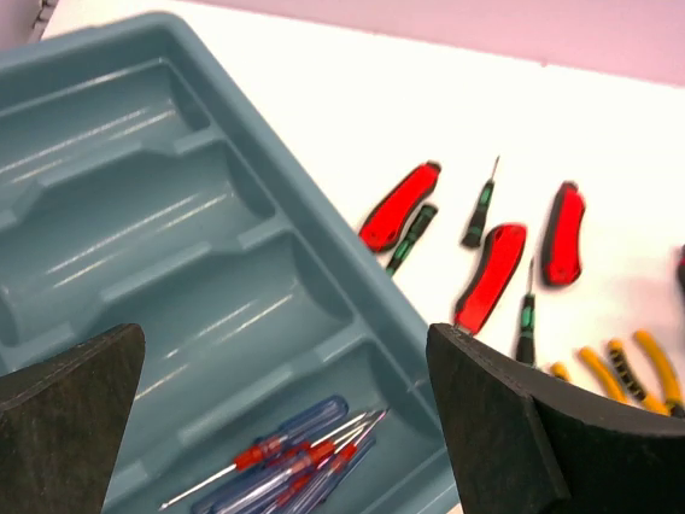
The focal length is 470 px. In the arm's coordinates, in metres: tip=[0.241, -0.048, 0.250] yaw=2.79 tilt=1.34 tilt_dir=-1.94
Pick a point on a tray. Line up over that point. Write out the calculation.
Tray: pixel (101, 184)
Going straight down, the gripper lands at: (262, 438)
Error right in the image ≈ -0.149 m
Error up in the image ≈ 0.204 m
Image right, in the arm's axes = (cos(yaw), sin(yaw)) = (cos(2.79), sin(2.79)) = (-0.939, 0.344)
Image up, in the arm's axes = (-sin(yaw), cos(yaw)) = (-0.344, -0.939)
Move = error right × image right + error up × image up = -0.149 × (-0.939, 0.344) + 0.204 × (-0.344, -0.939) = (0.070, -0.243) m
Goal = tip + move = (0.241, -0.048) + (0.070, -0.243) = (0.311, -0.291) m
Distance to move = √(0.070² + (-0.243)²) = 0.253 m
Already lined up (within 0.02 m)? 0.253 ≥ 0.02, so no
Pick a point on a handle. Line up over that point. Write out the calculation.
Handle: pixel (504, 244)
Going straight down, the gripper lands at: (262, 438)
Error right in the image ≈ 0.242 m
Error up in the image ≈ 0.196 m
Image right, in the arm's axes = (cos(yaw), sin(yaw)) = (cos(2.79), sin(2.79)) = (-0.939, 0.344)
Image up, in the arm's axes = (-sin(yaw), cos(yaw)) = (-0.344, -0.939)
Move = error right × image right + error up × image up = 0.242 × (-0.939, 0.344) + 0.196 × (-0.344, -0.939) = (-0.295, -0.101) m
Goal = tip + move = (0.241, -0.048) + (-0.295, -0.101) = (-0.054, -0.149) m
Distance to move = √((-0.295)² + (-0.101)²) = 0.312 m
Already lined up (within 0.02 m)? 0.312 ≥ 0.02, so no
